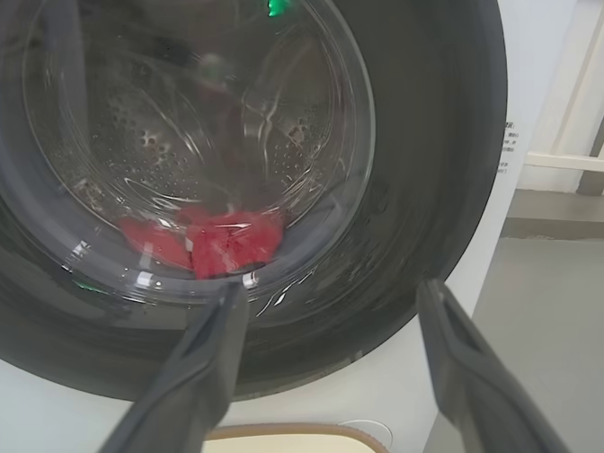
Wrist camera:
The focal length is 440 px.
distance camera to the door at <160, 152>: 17.2 in
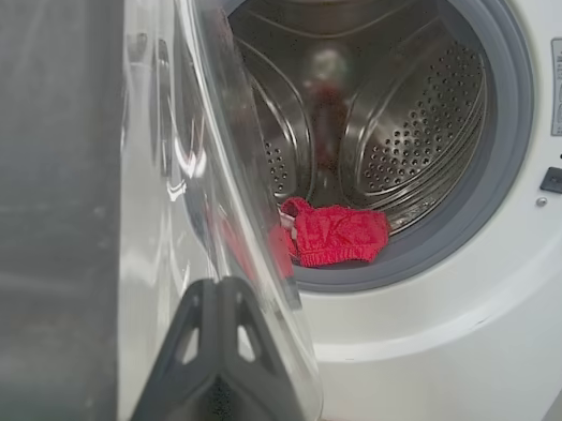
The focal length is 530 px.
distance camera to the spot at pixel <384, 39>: 31.6 in
